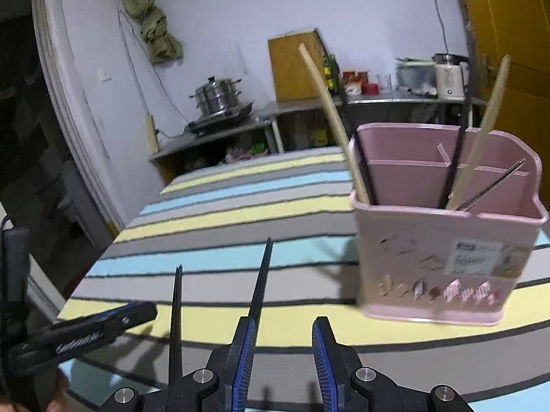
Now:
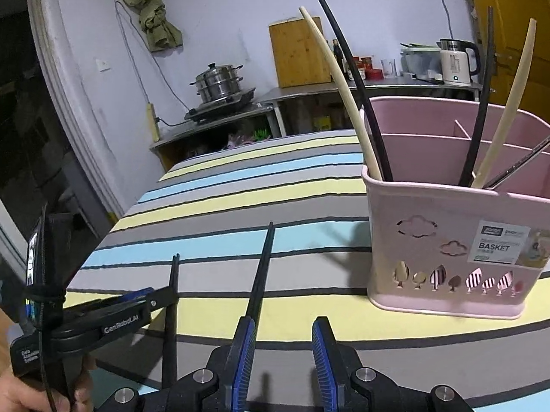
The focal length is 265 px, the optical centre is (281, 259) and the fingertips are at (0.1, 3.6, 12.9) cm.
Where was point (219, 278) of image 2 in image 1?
[220, 289]
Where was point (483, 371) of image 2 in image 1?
[464, 372]
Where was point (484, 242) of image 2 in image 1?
[459, 257]
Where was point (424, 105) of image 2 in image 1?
[410, 132]
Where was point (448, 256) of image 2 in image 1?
[428, 270]
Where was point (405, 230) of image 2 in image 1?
[388, 247]
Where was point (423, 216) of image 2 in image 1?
[404, 235]
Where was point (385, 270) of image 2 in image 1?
[372, 283]
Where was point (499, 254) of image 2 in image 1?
[473, 267]
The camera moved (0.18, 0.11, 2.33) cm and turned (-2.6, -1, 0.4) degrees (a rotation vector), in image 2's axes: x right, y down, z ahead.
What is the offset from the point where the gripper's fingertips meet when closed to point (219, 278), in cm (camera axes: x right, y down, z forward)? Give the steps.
In image 1: (220, 289)
Lens distortion: small
Without the rotation = (220, 289) rotated by (2.6, 1, -0.4) degrees = (225, 277)
Disparity in x = 225 - 219 = 6 px, too small to triangulate
Depth by eye ≈ 27.2 cm
Right of the camera = (x - centre x) * depth / focal length = (219 - 281) * 27.2 / 265 = -6.4 cm
Down from the camera = (y - centre y) * depth / focal length = (278 - 259) * 27.2 / 265 = 2.0 cm
From the fingertips = (right, down, depth) - fingertips = (-6.4, 2.0, 27.2) - (0.1, 3.6, 12.9) = (-6.5, -1.6, 14.3) cm
Between the fingers? no
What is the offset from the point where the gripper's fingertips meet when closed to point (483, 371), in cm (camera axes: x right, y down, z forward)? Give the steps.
In image 1: (464, 372)
Lens distortion: too large to triangulate
Depth by eye ≈ 13.1 cm
Right of the camera ≈ 14.0 cm
Down from the camera ≈ 7.8 cm
From the fingertips = (right, down, depth) - fingertips = (14.0, 7.8, 13.1) - (0.1, 3.6, 12.9) = (13.9, 4.2, 0.2) cm
Between the fingers? no
